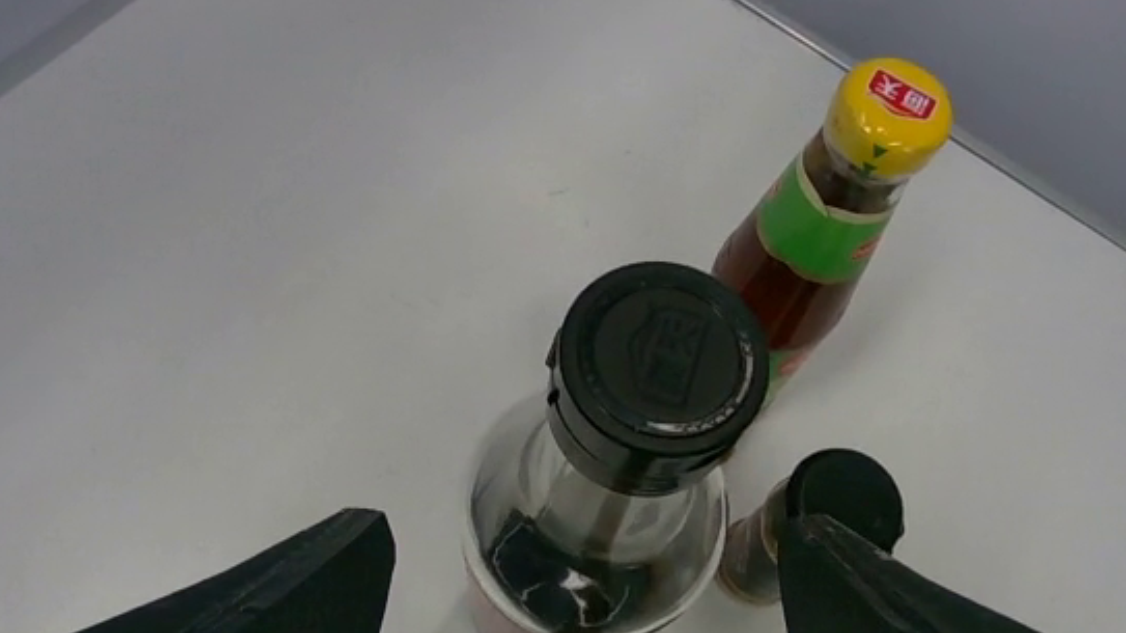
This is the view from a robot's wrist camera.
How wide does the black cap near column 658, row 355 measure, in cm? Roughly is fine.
My estimate is 3 centimeters.
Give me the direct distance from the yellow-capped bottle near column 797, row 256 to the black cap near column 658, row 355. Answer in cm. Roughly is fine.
It's about 16 centimeters.
